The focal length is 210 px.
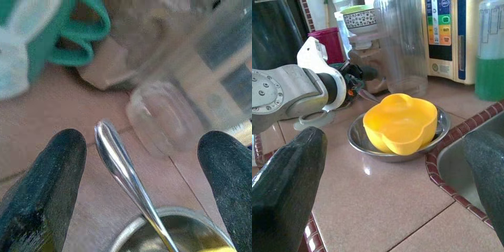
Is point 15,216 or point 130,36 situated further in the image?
point 130,36

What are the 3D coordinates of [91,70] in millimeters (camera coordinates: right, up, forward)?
(-30, 48, 182)

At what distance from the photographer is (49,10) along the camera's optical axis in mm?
93

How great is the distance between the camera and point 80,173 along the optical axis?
0.293 ft

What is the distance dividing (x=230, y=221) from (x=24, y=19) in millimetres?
117

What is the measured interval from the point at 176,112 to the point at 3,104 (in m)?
0.141

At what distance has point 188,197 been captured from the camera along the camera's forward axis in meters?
0.214

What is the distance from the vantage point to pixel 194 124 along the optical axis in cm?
19.7

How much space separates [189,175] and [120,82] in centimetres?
13.0

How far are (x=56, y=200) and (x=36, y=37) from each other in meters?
0.081

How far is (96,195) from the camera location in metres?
0.155

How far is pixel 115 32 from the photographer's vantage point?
0.156 meters

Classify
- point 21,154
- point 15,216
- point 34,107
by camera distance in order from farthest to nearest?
point 34,107 > point 21,154 > point 15,216

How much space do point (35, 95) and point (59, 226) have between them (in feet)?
0.419

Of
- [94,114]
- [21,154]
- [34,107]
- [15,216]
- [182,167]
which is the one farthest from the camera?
[182,167]

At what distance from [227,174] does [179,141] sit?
0.454ft

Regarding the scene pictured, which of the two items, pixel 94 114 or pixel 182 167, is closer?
pixel 94 114

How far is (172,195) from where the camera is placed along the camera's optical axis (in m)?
0.203

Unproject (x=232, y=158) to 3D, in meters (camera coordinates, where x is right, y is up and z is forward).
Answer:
(0.038, -0.012, 0.074)

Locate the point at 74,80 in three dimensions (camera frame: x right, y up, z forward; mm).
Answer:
(-49, 44, 202)

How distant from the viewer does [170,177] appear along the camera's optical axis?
21.7 centimetres

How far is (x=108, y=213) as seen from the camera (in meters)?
0.152
